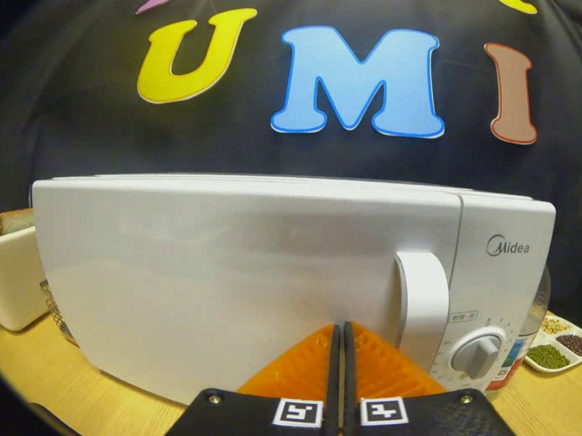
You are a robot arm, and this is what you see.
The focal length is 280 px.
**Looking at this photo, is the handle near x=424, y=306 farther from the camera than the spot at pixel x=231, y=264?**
no

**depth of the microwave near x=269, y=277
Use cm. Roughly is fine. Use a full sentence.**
Seen from the camera, the microwave near x=269, y=277 lies at a depth of 13 cm.

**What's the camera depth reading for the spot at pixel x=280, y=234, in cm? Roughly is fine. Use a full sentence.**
The spot at pixel x=280, y=234 has a depth from the camera of 13 cm.

